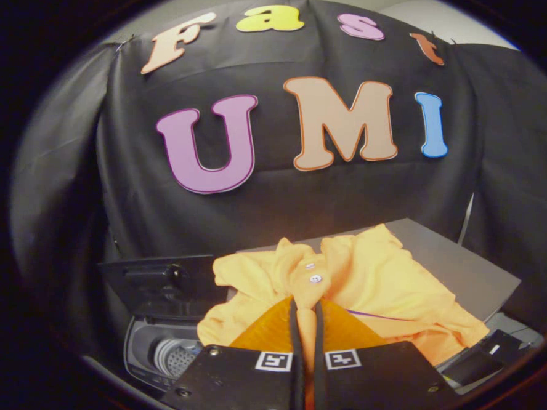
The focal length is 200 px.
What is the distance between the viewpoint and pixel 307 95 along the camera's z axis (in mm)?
452

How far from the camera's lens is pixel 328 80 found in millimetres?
442

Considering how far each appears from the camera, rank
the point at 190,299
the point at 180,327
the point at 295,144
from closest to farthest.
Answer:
the point at 180,327, the point at 190,299, the point at 295,144

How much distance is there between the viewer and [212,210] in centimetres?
59.8

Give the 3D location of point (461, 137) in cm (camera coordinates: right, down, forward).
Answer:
(75.4, -35.4, 52.1)

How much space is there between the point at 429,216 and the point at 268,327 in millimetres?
826

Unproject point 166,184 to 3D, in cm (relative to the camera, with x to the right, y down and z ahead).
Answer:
(-34.2, -7.5, 57.2)

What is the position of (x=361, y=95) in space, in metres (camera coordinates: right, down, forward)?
(0.229, -0.362, 0.451)

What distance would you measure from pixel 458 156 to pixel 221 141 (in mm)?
896

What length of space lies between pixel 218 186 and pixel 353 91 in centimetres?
49.4

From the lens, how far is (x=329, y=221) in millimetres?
604

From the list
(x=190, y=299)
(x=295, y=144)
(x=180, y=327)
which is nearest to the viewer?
(x=180, y=327)

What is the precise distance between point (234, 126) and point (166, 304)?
1.790ft

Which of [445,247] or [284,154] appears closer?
[445,247]

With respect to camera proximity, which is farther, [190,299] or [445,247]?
[190,299]

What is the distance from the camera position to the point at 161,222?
0.599 m

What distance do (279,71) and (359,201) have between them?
508 millimetres

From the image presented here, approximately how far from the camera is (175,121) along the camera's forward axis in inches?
19.31

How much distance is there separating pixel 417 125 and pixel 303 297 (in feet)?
2.272

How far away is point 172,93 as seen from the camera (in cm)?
45.2

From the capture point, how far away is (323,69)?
0.436 m

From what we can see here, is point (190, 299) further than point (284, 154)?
No

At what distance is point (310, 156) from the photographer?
0.521m
